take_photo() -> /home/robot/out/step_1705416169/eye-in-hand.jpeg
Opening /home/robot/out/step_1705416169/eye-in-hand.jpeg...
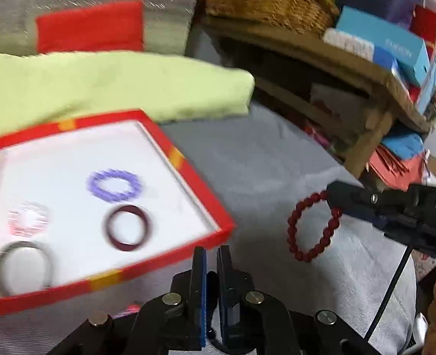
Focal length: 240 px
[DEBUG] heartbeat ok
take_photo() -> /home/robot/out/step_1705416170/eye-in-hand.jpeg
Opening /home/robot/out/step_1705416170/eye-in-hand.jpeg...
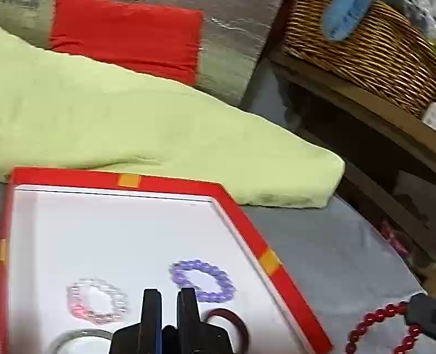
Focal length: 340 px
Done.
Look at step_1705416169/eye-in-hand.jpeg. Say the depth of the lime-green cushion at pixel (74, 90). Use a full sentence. The estimated depth of the lime-green cushion at pixel (74, 90) from the camera is 316mm.
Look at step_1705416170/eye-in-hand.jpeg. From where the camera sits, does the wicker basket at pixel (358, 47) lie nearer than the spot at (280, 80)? Yes
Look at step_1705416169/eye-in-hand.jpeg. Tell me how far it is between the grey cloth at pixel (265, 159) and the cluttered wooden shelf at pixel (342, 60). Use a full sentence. A straight line from the grey cloth at pixel (265, 159) to the cluttered wooden shelf at pixel (342, 60) would be 308mm long.
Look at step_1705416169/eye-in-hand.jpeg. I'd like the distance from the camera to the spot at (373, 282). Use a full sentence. The estimated depth of the spot at (373, 282) from the camera is 234mm.
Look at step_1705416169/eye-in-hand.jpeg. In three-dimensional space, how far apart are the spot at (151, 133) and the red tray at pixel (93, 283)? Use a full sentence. distance from the spot at (151, 133) to the red tray at pixel (93, 283) is roughly 244mm
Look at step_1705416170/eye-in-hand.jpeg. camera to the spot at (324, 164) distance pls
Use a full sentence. By my estimate, the spot at (324, 164) is 573mm from the camera.
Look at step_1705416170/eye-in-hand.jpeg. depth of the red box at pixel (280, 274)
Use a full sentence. The red box at pixel (280, 274) appears at a camera distance of 342mm.
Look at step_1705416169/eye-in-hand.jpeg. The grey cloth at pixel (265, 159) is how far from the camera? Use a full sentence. The photo places the grey cloth at pixel (265, 159) at a depth of 403mm.
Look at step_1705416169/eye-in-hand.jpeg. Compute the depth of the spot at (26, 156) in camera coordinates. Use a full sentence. The camera sees the spot at (26, 156) at a depth of 247mm.
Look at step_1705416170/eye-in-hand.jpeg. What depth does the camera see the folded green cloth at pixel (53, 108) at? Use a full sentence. Looking through the camera, the folded green cloth at pixel (53, 108) is about 371mm away.
